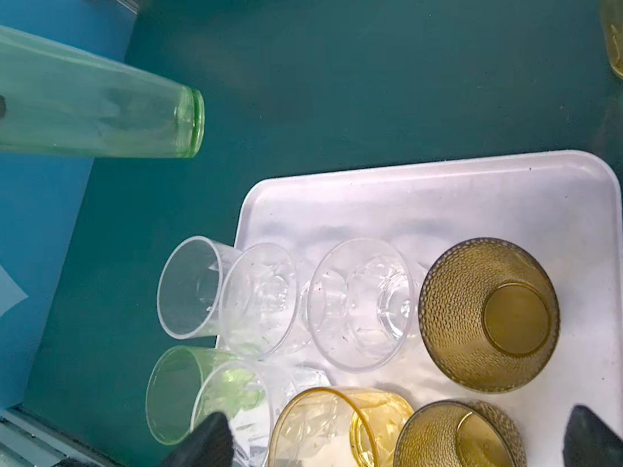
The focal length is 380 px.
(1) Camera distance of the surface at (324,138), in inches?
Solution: ~17.1 in
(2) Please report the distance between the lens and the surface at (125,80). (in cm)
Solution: ~33.1 cm
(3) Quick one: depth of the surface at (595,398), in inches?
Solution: ~8.9 in
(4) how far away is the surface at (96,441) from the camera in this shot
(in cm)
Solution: ~56.0 cm
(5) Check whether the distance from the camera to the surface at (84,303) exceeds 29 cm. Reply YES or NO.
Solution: YES
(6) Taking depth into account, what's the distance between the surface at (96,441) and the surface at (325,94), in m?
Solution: ~0.505 m
